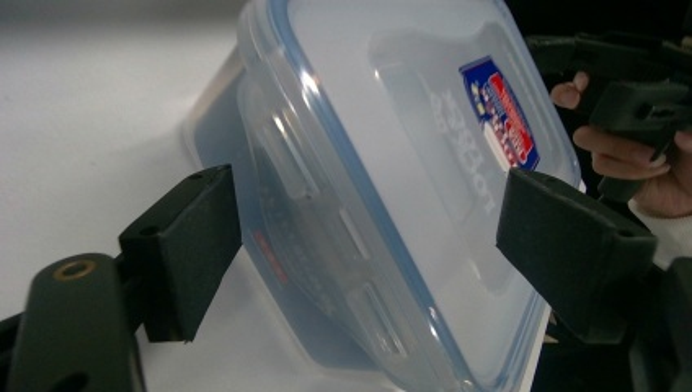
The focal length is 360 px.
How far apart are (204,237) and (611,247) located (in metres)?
0.086

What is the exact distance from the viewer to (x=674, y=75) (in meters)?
0.211

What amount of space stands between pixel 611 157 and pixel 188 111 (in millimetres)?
288

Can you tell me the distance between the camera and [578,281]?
0.265 ft

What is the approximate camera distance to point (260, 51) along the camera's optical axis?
0.246ft

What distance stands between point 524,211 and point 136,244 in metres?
0.093

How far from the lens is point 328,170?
0.250 ft

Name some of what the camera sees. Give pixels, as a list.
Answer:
- container (384, 164)

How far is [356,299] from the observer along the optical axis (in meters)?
0.084

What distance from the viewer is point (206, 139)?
0.122 m

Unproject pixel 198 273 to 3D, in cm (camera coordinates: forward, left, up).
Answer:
(7.5, 3.1, -1.6)

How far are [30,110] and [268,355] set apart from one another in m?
0.103

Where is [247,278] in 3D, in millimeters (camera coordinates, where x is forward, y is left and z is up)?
(126, 35, -29)

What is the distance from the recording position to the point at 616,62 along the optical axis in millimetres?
239

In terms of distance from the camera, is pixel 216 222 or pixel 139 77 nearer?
pixel 216 222

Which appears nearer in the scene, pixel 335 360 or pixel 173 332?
pixel 173 332

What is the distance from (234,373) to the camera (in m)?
0.113

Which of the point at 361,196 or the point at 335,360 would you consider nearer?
the point at 361,196
